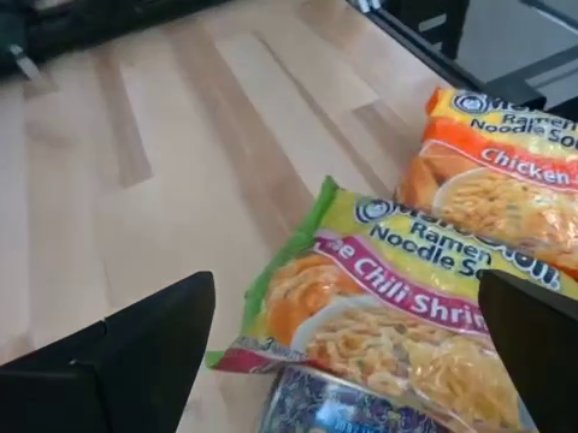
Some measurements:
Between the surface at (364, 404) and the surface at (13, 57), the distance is 43.7 centimetres.
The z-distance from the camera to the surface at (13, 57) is 38.5 centimetres.
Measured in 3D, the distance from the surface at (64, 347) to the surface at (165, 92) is 32.5 centimetres.
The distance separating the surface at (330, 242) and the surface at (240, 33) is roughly 29.7 centimetres.
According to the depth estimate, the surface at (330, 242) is 18.5 centimetres from the camera.
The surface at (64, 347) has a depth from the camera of 6.6 centimetres.
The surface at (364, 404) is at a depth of 13.0 centimetres.
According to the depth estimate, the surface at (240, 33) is 39.7 centimetres from the camera.
